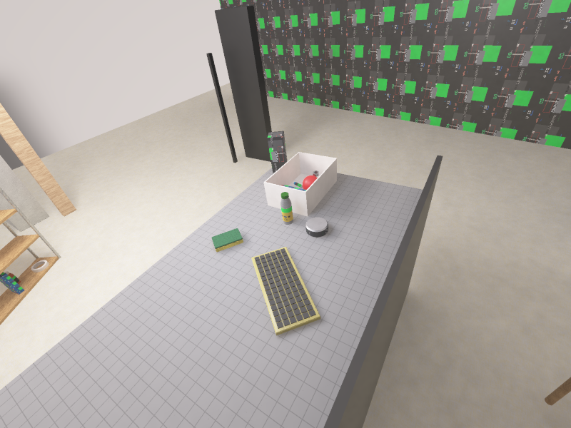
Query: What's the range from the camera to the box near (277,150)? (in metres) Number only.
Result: 1.34
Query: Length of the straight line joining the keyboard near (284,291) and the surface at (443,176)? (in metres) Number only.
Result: 2.28
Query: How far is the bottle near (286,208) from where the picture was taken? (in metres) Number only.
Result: 1.06
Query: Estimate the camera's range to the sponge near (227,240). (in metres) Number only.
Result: 1.04
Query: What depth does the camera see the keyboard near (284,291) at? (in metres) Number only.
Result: 0.84
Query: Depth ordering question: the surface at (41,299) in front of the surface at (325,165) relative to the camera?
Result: no
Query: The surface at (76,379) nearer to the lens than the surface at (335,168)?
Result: yes
